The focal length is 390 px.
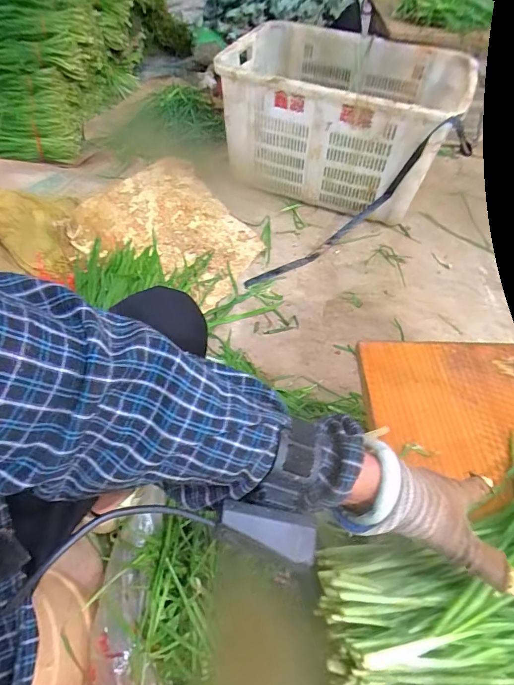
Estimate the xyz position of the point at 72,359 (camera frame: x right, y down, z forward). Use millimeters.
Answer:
(-103, 9, 217)

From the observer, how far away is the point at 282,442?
277 mm

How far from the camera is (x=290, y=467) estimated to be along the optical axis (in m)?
0.272

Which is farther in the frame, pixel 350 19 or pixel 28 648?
pixel 350 19

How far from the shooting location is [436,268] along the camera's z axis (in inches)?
42.63

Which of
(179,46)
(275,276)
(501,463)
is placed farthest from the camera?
(179,46)

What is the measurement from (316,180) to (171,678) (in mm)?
1125

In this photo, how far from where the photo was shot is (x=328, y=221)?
3.817ft

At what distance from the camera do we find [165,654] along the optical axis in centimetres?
52.2

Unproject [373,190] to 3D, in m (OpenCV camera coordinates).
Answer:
(0.324, -0.425, 1.085)

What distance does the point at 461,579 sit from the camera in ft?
1.065

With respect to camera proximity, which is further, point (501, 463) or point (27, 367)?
point (501, 463)

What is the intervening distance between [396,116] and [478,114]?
53.9cm

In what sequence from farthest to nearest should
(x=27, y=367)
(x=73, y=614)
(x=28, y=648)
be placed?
(x=73, y=614)
(x=28, y=648)
(x=27, y=367)

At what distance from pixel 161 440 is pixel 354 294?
2.807ft

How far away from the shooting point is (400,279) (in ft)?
3.485

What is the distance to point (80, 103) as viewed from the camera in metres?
1.258

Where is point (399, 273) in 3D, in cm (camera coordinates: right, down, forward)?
(39.1, -18.9, 107.1)

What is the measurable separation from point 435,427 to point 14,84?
1.438 metres

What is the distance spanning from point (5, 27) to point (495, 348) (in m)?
1.476

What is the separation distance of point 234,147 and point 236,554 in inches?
41.20

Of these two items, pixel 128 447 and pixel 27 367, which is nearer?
pixel 27 367

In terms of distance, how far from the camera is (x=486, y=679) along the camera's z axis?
0.286m
